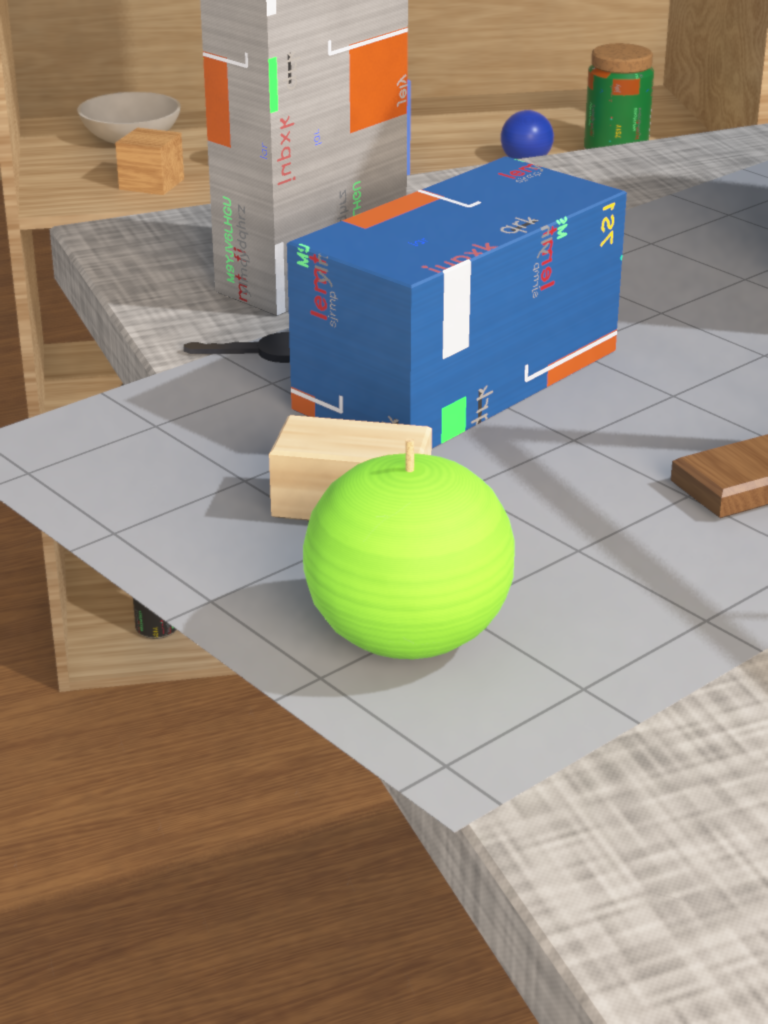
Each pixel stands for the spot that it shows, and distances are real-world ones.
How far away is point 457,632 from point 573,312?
0.221m

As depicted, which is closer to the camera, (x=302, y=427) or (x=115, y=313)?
(x=302, y=427)

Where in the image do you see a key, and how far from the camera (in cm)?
(264, 347), 75.4 cm

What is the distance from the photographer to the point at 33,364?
1.887 metres

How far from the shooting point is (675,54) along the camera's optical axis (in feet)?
6.986

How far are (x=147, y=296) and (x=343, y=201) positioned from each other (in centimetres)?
9.7

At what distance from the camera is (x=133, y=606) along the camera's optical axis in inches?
85.23

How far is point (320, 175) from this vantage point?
77.9 cm

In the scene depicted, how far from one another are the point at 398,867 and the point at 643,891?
4.554 feet

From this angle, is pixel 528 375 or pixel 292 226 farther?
pixel 292 226

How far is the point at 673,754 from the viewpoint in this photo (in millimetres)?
525

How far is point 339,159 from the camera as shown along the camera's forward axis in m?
0.785

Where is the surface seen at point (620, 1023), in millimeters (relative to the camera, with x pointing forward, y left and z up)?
(435, -57, -123)

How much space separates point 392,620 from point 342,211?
31.1cm

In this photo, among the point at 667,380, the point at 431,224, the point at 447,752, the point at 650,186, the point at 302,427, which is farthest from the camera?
the point at 650,186

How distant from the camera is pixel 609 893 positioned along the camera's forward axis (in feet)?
1.557

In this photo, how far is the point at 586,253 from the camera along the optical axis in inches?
28.19

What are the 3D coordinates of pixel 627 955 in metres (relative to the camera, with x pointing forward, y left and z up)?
(0.455, -0.061, -0.111)
